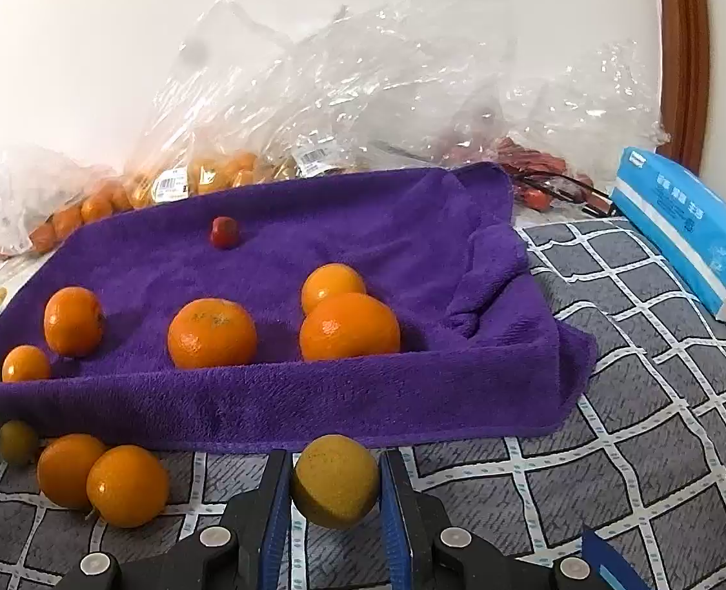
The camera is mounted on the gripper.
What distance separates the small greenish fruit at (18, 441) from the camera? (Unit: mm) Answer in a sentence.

The distance from the camera to the small greenish fruit at (18, 441) is 128 millimetres.

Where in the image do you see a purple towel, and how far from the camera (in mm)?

(379, 244), 262 millimetres

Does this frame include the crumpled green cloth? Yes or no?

no

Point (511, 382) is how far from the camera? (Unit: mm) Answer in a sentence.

The distance between the camera and point (511, 382) comes out to 135 millimetres.

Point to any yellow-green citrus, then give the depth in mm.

(336, 490), 96 millimetres

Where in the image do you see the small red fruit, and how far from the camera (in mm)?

(222, 232), 275 millimetres

